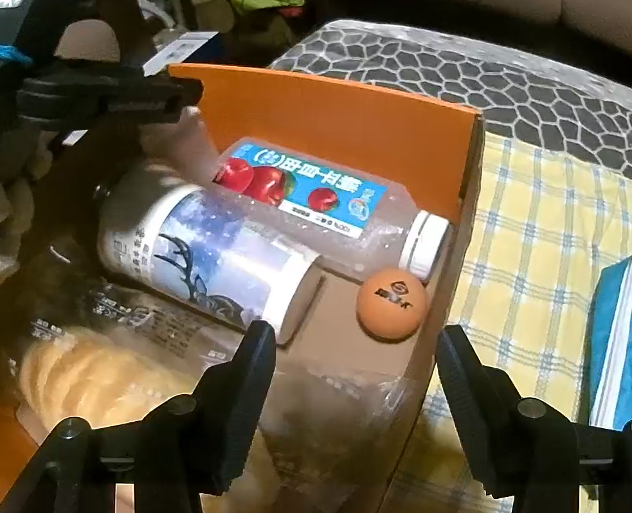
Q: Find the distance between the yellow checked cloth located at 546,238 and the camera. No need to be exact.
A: 24 centimeters
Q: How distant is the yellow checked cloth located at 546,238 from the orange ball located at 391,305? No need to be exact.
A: 13 centimeters
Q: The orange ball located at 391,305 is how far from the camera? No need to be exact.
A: 20 centimeters
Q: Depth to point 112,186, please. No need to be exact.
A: 21 centimeters
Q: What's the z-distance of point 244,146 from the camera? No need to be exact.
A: 26 centimeters
